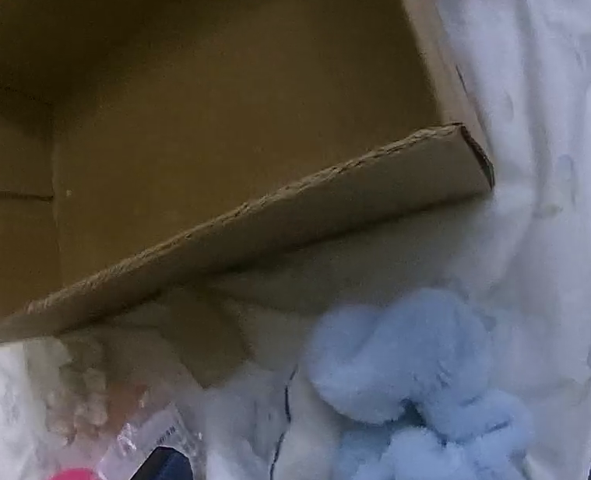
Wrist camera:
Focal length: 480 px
Query: Please report the distance between the lens and the point at (234, 133). Roughly is fine.
Result: 24 cm
Query: Let me check the distance from the point at (15, 253) to the point at (477, 268). Roughly is fine.
Result: 28 cm
Query: Where along the depth axis is the point at (432, 161), counting from the camera? Roughly is fine.
Result: 12 cm
